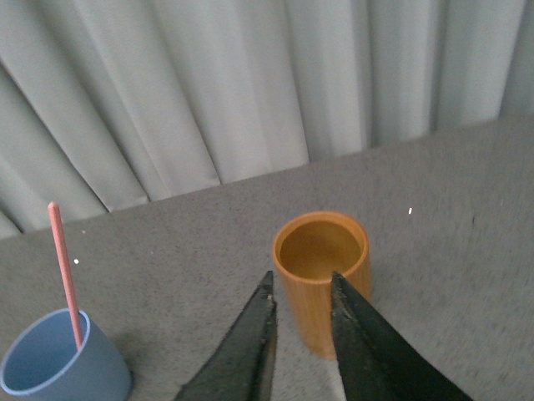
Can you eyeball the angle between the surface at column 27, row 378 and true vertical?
Approx. 6 degrees.
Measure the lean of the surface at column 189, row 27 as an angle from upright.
Approx. 1 degree.
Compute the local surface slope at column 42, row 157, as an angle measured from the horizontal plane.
Approx. 88 degrees.
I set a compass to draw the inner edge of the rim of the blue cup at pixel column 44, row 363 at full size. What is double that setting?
Approx. 2.9 inches.
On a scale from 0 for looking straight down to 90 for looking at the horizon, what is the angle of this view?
Approx. 52 degrees.
